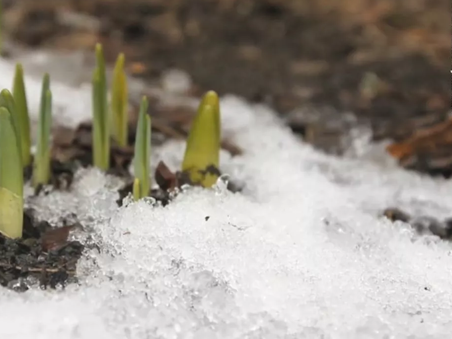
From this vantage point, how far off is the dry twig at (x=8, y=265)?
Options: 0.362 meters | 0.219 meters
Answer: 0.362 meters
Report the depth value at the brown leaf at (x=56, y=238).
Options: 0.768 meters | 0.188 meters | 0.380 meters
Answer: 0.380 meters
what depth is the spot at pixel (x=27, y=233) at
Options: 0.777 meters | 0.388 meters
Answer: 0.388 meters
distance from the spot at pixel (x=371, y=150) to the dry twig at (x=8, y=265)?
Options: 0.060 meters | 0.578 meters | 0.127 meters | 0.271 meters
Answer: 0.271 meters
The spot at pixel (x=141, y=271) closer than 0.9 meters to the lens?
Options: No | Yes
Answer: Yes
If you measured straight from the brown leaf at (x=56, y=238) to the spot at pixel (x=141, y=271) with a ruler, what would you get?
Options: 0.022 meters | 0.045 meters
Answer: 0.045 meters
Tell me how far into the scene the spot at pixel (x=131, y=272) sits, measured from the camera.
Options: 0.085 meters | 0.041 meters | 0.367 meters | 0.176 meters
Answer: 0.367 meters
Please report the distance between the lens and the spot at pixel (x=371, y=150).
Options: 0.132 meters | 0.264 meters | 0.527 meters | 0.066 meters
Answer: 0.527 meters
